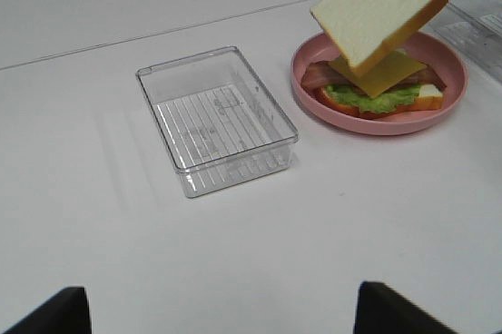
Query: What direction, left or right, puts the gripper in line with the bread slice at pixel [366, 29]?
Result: Right.
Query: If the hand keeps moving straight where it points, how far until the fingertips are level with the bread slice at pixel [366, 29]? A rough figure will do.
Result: 405 mm.
